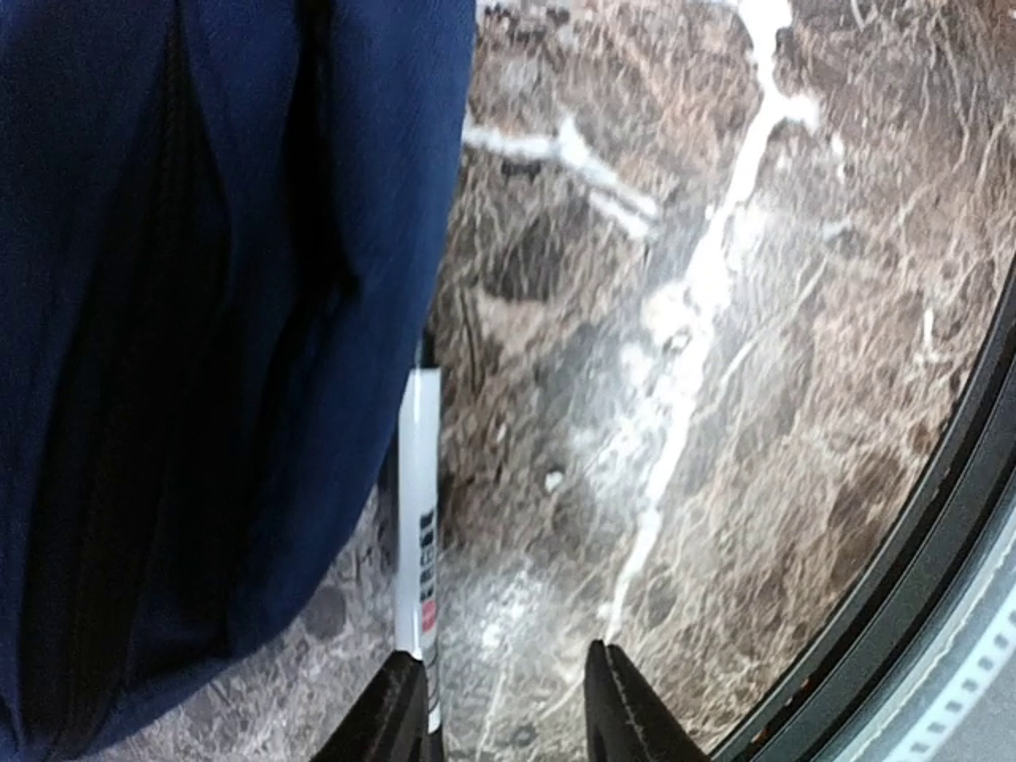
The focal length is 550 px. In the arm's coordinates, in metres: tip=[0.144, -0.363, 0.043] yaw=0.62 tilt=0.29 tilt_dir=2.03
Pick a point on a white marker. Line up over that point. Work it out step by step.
White marker: at (410, 469)
Spot straight below the gripper: (500, 591)
Error right in the picture ≈ -0.018 m
Error up in the picture ≈ 0.033 m
Picture right, in the arm's axes = (cos(yaw), sin(yaw)) = (cos(0.62), sin(0.62)) = (0.814, 0.581)
Picture up, in the arm's axes = (-sin(yaw), cos(yaw)) = (-0.581, 0.814)
Move = error right × picture right + error up × picture up = -0.018 × (0.814, 0.581) + 0.033 × (-0.581, 0.814) = (-0.034, 0.016) m
Target = tip + move = (0.144, -0.363) + (-0.034, 0.016) = (0.110, -0.347) m
Distance to move = √((-0.034)² + 0.016²) = 0.038 m
Lined up before the move (within 0.02 m)? 0.038 ≥ 0.02, so no
